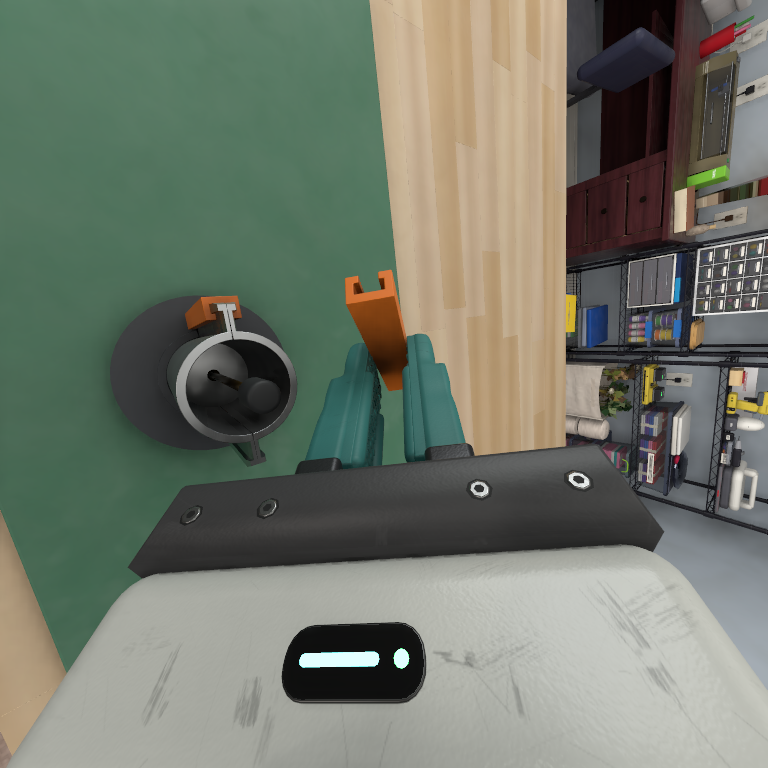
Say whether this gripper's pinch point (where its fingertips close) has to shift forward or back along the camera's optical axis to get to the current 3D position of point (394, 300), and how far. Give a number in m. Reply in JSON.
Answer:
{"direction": "back", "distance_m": 0.049}

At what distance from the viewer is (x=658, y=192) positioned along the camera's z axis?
153.7cm

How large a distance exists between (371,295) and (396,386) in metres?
0.083

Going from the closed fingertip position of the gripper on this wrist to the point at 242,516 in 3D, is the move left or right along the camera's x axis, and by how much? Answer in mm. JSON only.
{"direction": "left", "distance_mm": 34}

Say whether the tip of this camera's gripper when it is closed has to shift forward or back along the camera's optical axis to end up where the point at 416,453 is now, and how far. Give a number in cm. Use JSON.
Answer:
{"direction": "back", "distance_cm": 7.0}

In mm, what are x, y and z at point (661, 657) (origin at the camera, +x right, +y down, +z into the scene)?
(32, 32, 36)

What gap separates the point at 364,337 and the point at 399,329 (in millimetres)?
15

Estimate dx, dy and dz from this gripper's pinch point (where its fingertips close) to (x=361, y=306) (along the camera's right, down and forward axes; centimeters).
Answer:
(-1.2, -1.6, -4.7)

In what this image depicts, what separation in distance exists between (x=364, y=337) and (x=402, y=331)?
16mm

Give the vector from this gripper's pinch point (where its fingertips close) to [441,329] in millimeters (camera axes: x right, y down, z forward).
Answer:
(72, -62, 257)

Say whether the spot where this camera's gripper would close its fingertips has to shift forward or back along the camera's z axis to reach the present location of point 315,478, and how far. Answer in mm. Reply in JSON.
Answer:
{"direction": "back", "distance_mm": 84}

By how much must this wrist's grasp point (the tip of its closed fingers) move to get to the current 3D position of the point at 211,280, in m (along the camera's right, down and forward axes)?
(-0.138, -0.070, 0.087)

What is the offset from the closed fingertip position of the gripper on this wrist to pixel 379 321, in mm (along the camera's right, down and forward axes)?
(-6, -13, -38)

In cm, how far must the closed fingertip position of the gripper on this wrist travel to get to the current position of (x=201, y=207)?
20.3

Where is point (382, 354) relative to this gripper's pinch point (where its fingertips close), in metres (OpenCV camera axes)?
(-0.005, -0.003, -0.013)

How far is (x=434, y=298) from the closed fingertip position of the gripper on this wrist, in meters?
0.270

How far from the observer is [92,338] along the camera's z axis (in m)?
0.202

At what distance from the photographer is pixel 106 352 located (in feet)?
0.680

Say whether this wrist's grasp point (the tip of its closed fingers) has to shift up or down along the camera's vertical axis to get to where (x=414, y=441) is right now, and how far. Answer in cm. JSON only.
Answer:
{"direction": "down", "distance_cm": 2.6}

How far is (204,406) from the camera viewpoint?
0.746 ft
